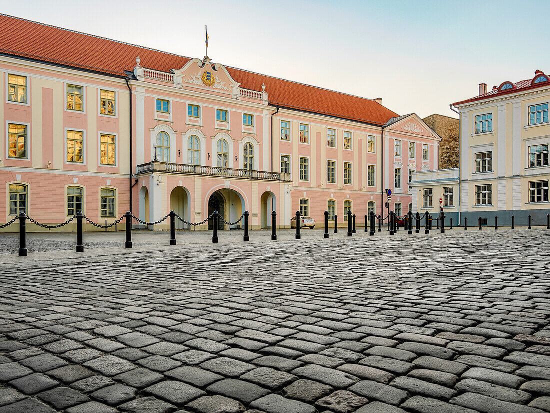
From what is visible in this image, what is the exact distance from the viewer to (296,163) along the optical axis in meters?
43.2

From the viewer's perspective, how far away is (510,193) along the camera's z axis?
37.0 metres

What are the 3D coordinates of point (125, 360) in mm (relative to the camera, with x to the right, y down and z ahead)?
(-996, 1020, 2982)

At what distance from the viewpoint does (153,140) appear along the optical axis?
3472cm

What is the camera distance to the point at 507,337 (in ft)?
11.2

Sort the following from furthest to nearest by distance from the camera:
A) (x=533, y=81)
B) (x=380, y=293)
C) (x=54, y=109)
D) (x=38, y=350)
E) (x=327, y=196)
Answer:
(x=327, y=196)
(x=533, y=81)
(x=54, y=109)
(x=380, y=293)
(x=38, y=350)

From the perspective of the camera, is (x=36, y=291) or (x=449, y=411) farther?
(x=36, y=291)

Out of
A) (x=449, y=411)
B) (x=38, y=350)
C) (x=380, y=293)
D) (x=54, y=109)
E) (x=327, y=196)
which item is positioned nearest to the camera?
(x=449, y=411)

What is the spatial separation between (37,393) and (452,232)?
2410 centimetres

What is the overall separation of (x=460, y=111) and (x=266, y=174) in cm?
1859

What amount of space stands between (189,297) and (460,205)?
38683 mm

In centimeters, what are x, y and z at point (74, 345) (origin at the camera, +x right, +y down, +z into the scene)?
(-148, 103, 331)

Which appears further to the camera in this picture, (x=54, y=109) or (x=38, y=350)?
(x=54, y=109)

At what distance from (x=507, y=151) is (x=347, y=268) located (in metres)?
35.3

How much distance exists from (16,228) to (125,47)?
688 inches

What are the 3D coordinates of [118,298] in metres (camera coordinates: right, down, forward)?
(-1.80, 1.06, 5.17)

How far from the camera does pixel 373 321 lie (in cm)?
396

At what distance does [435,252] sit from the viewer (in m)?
10.7

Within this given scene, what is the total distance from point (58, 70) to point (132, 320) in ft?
104

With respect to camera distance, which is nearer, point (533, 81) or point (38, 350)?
point (38, 350)

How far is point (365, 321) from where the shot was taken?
157 inches

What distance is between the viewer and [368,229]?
32.8m

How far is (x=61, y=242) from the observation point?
1719 cm
